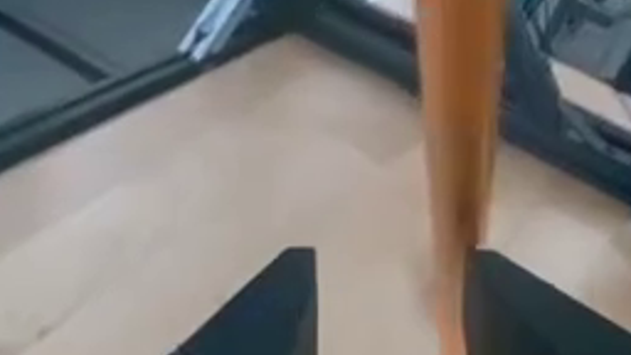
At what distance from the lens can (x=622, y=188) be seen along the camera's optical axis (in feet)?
1.790

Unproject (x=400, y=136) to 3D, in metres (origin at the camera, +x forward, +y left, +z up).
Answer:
(0.537, -0.057, 0.027)

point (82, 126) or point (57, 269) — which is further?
point (82, 126)

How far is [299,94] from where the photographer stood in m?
0.547

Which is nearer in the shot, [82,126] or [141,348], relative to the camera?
[141,348]

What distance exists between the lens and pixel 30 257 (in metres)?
0.357

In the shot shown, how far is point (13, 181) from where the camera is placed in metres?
0.395

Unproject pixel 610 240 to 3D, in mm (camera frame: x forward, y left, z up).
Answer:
(503, -186, -40)

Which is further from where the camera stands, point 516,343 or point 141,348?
point 141,348

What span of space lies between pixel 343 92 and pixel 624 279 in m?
0.223

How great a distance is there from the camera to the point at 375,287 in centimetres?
40.6

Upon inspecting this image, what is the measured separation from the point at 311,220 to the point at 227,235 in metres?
0.052

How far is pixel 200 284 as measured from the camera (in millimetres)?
373

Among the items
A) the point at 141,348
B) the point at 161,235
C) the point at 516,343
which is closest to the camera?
the point at 516,343

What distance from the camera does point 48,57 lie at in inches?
75.83

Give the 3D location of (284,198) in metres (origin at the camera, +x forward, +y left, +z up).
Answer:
(0.446, 0.017, -0.012)

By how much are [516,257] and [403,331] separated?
109 millimetres

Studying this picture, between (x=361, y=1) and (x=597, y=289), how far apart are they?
0.308 metres

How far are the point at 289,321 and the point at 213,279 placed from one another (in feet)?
0.985

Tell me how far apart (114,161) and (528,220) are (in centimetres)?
25.2

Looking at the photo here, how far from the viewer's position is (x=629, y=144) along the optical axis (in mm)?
577

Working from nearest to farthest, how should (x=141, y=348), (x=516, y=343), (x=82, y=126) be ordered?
(x=516, y=343) < (x=141, y=348) < (x=82, y=126)

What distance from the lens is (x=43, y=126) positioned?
16.95 inches
